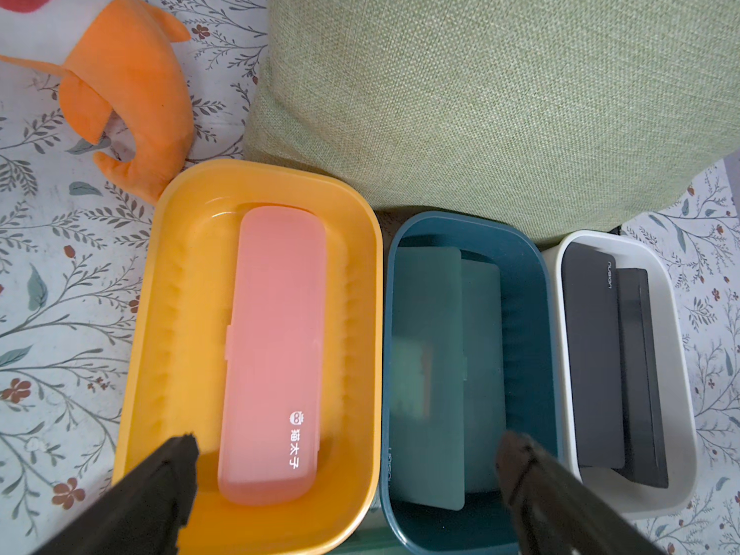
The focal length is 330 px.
To reach the horizontal middle of the picture, the yellow tub near (176,376) must slide right.
The correct sideways move for the gripper to line up with the translucent pink pencil case near (275,331) is to the left.
